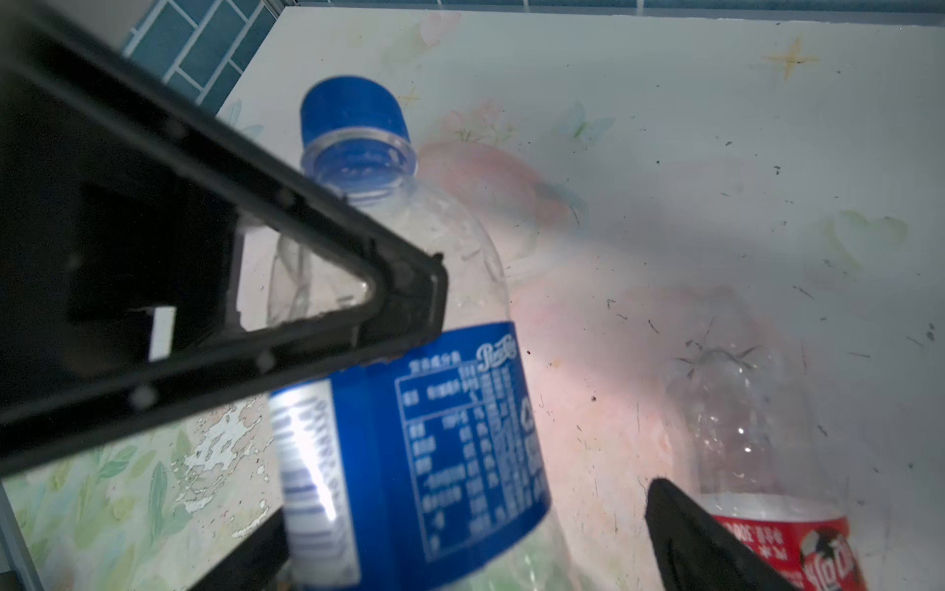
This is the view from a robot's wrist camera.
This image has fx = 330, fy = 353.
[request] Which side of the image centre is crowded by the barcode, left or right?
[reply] Left.
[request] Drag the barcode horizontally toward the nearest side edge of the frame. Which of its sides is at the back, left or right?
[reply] Right.
